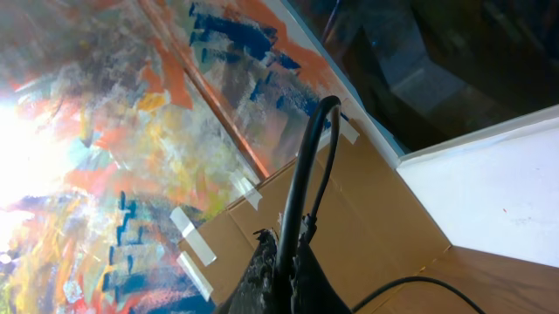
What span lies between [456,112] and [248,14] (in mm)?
882

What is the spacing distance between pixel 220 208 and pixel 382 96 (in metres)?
0.718

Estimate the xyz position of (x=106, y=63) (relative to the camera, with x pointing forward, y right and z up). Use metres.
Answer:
(1.111, -0.671, 0.365)

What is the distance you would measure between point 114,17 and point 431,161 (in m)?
1.313

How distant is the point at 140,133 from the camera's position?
1075mm

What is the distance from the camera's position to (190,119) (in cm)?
110.0

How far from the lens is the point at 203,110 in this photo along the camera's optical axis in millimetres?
1109

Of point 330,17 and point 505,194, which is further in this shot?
point 330,17

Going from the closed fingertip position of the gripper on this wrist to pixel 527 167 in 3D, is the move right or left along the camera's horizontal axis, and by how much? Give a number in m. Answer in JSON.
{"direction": "right", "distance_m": 0.537}

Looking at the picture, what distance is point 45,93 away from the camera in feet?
3.481

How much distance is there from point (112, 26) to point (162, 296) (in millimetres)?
1062

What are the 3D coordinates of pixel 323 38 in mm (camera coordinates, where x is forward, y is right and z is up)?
(1193, 197, 493)

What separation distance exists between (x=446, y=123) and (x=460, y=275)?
0.482 metres

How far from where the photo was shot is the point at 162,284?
97.9 centimetres

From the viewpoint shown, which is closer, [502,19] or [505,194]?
[505,194]

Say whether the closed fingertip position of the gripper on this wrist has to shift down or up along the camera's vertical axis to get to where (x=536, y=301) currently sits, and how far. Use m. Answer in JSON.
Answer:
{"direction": "down", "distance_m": 0.300}

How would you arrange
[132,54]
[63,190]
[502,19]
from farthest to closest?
[502,19], [132,54], [63,190]

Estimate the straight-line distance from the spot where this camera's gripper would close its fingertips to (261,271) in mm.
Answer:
29

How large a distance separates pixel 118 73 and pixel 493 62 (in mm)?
1553

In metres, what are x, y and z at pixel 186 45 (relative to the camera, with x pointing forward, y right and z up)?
(1.151, -0.368, 0.448)

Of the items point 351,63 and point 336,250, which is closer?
point 336,250

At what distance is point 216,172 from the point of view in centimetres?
106.9

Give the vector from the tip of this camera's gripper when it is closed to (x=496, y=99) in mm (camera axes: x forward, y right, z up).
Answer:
(544, 501, 162)

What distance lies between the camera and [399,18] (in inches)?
34.87

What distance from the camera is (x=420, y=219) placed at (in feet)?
3.511

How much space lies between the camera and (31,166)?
1.012m

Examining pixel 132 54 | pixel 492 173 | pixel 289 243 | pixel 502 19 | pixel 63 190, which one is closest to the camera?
pixel 289 243
